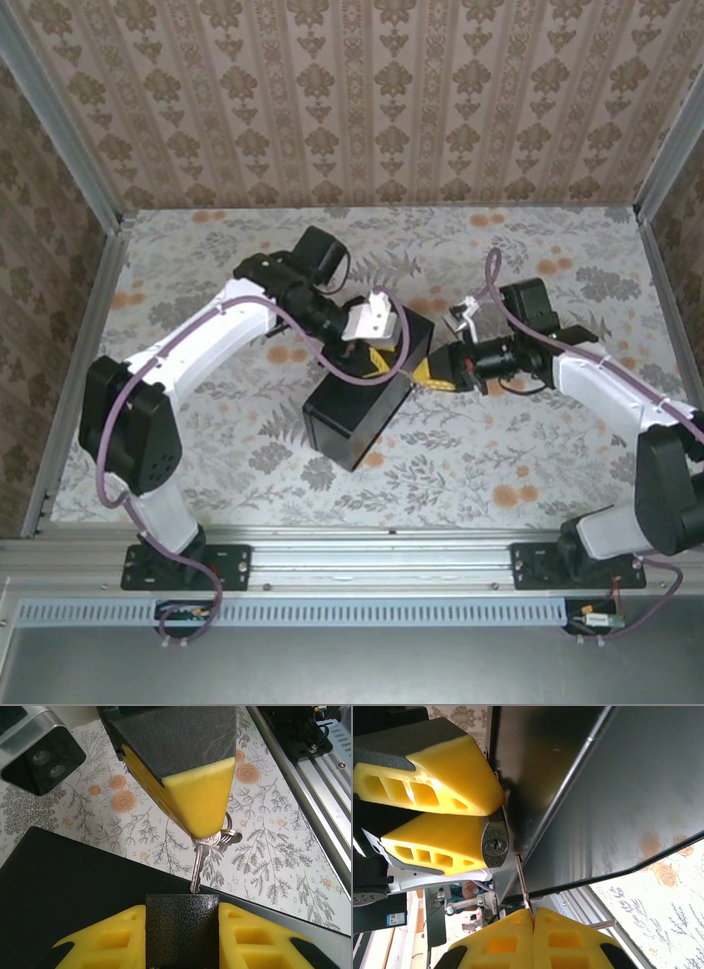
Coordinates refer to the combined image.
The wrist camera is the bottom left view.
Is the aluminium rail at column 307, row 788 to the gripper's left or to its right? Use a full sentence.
The lateral correction needed for the aluminium rail at column 307, row 788 is to the right.
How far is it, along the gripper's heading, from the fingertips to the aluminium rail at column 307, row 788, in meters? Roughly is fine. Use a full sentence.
For the fingertips to be even with the aluminium rail at column 307, row 788, the arm must advance 0.26 meters.
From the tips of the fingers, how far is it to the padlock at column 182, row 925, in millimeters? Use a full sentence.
Measured from the fingertips, the padlock at column 182, row 925 is 10 millimeters away.
